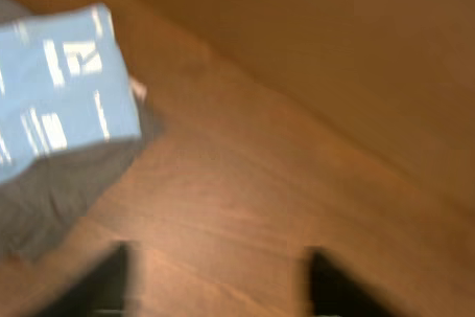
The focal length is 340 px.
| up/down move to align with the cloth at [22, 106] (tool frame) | 70 mm down |
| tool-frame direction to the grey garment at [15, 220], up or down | down |
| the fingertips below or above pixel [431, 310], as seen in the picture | above |
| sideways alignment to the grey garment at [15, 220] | 239 mm left |
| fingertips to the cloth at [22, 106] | 392 mm |
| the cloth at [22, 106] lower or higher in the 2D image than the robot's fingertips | higher |
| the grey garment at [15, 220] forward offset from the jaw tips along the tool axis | 236 mm |
